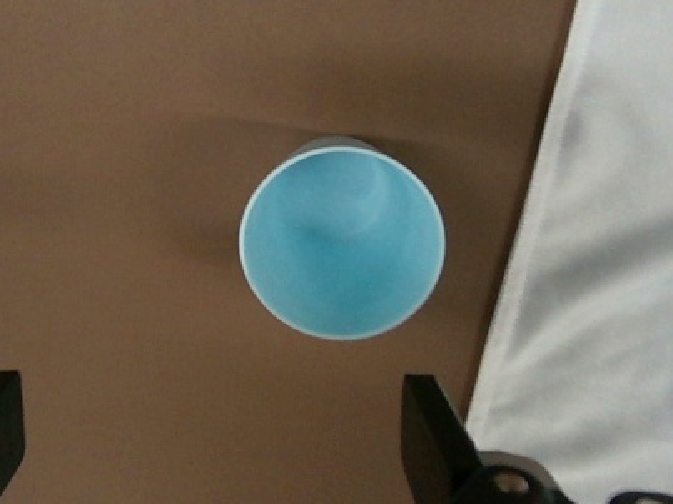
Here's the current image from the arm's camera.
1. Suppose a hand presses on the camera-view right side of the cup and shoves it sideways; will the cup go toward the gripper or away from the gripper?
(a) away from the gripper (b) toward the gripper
(b) toward the gripper
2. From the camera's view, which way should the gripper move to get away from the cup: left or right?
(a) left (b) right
(a) left
